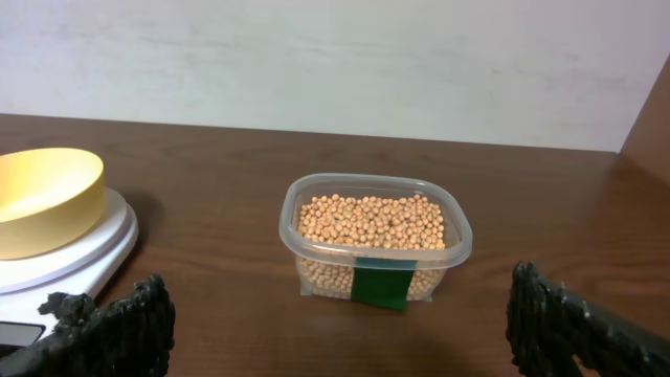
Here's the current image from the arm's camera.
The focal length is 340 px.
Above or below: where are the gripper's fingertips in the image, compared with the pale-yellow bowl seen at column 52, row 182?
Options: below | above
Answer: below
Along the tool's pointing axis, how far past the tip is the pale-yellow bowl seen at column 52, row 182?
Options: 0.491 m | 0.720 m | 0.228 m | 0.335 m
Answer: 0.228 m
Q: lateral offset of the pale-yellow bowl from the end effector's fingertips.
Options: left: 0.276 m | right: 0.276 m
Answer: left: 0.276 m
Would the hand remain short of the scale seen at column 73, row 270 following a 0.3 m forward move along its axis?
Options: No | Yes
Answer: No
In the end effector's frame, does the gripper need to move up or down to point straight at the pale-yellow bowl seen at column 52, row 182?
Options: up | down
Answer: down
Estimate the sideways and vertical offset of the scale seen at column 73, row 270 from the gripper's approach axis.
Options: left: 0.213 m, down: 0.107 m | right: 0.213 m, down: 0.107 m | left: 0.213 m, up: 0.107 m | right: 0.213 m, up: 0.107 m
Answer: left: 0.213 m, down: 0.107 m
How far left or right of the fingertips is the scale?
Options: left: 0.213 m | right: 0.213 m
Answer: left: 0.213 m
